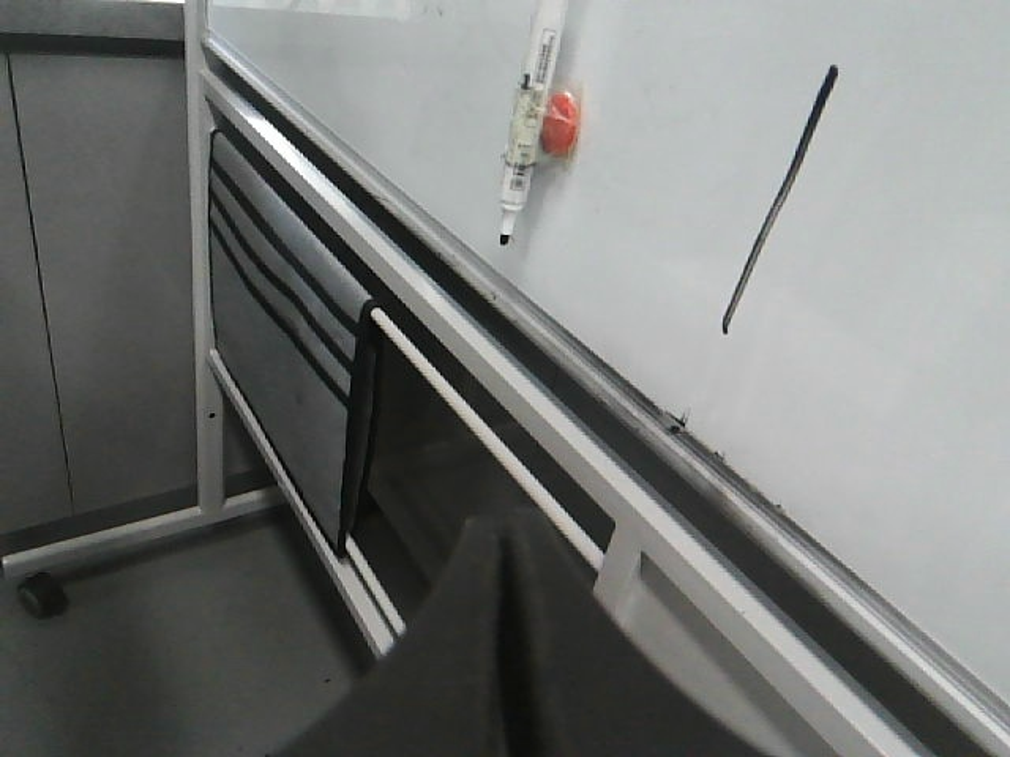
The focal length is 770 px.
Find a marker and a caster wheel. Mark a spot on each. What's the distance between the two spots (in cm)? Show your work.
Marker: at (548, 22), depth ≈ 34.9 cm
Caster wheel: at (40, 592), depth ≈ 113.2 cm
Difference in the image plane ≈ 85.3 cm
Depth difference = 113.2 − 34.9 = 78.3 cm
Straight-line distance = √(difference in the image plane² + depth difference²) = √(85.3² + 78.3²) = 115.8 cm
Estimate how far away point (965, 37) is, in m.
0.232
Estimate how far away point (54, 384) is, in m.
1.006
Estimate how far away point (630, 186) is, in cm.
35.5
